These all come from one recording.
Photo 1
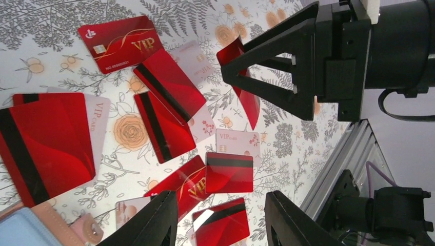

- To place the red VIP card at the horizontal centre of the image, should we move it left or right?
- Right.
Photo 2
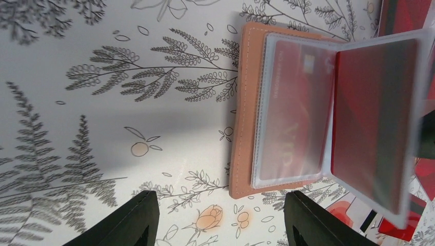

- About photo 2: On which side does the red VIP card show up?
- Right.
